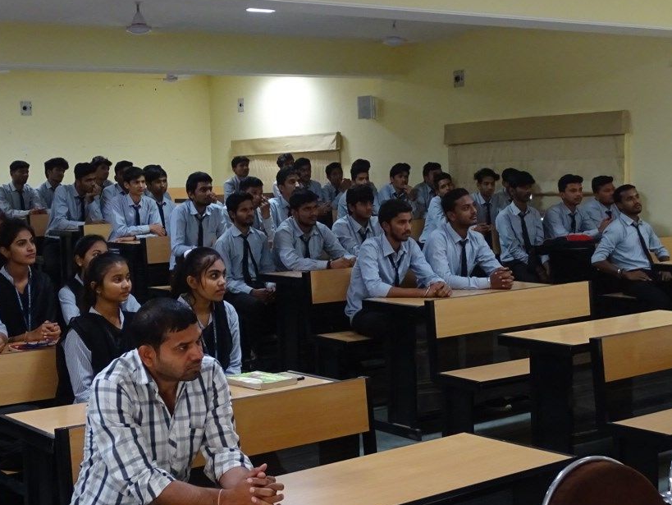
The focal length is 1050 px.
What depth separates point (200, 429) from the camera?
2.76m

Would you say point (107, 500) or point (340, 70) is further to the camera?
point (340, 70)

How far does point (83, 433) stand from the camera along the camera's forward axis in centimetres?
298

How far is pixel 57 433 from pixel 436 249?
12.8 feet

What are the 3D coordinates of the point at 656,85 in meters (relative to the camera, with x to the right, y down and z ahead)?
(2.81, -1.47, 9.37)

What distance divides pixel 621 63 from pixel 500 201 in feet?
5.46

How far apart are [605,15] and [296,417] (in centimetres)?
553

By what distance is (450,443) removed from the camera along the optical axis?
116 inches

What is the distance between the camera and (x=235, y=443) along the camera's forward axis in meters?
2.81

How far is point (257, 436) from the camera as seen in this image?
11.0 ft

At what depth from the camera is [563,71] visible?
33.1 feet

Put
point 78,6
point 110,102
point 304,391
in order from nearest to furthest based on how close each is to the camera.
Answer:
point 304,391, point 78,6, point 110,102

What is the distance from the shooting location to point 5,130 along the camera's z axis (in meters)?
12.7

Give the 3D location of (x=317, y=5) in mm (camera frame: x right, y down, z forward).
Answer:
(-119, -1544, 6533)

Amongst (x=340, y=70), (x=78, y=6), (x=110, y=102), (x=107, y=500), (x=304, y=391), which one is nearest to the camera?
(x=107, y=500)

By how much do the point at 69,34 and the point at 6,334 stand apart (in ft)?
18.9

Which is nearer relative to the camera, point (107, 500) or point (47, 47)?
point (107, 500)

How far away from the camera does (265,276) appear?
6.69 meters

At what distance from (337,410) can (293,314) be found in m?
2.92

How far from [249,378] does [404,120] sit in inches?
329

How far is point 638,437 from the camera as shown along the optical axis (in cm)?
393

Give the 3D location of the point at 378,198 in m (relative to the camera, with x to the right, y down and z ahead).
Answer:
(0.45, -0.57, 11.14)

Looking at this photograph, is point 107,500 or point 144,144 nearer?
point 107,500
